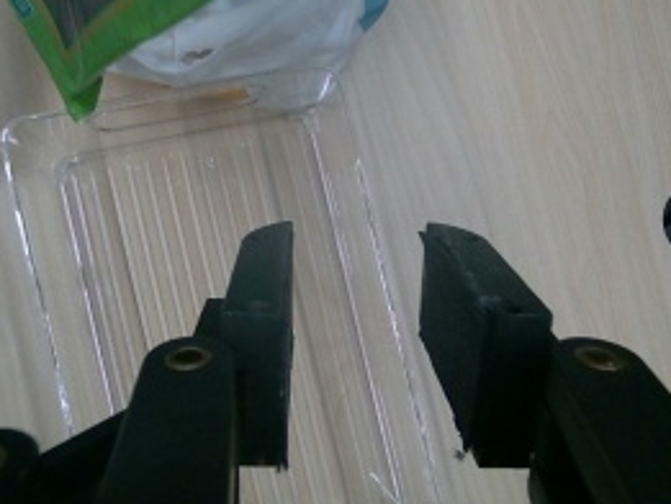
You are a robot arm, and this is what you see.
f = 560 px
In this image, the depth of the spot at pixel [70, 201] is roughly 30.9 cm.
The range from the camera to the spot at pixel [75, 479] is 6.3 cm.
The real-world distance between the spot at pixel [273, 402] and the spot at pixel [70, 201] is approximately 27.7 cm.
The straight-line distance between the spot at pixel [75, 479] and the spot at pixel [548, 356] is 6.0 cm.
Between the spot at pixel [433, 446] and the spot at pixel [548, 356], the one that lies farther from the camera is the spot at pixel [433, 446].
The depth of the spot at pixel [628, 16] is 38.5 cm.
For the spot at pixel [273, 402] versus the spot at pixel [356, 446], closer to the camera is the spot at pixel [273, 402].
